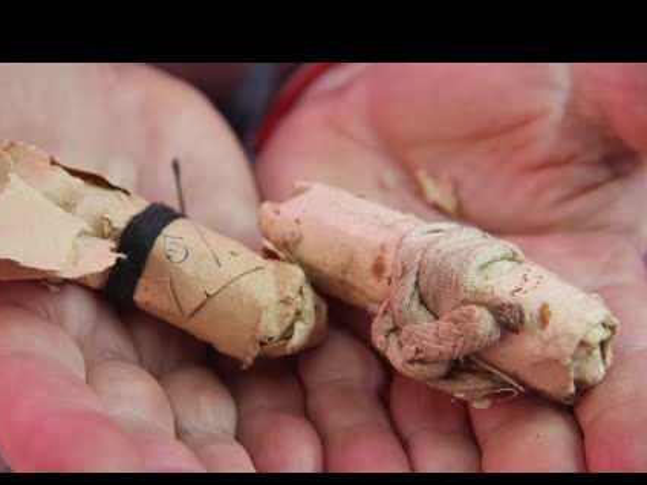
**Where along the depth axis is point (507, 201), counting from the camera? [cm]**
Roughly 33.4cm.

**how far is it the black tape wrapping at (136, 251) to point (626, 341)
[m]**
Roughly 0.107m.

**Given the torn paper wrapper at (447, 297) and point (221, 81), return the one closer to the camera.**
The torn paper wrapper at (447, 297).

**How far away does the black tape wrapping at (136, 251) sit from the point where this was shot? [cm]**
Roughly 28.2cm.

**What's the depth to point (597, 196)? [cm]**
Roughly 32.9cm.

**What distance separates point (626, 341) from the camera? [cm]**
Roughly 27.2cm.

